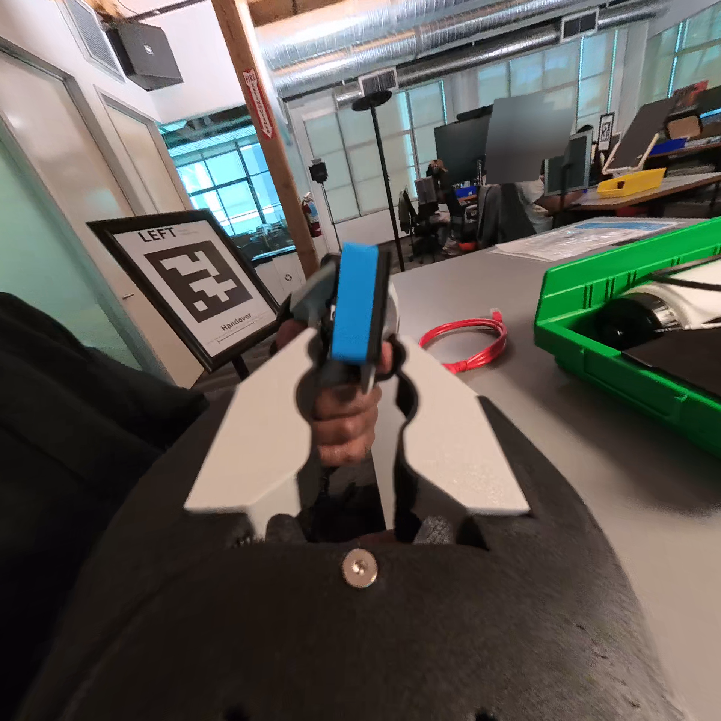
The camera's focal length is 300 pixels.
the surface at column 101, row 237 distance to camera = 51 cm
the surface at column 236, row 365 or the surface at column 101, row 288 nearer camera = the surface at column 236, row 365
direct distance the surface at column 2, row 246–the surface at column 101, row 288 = 47 cm
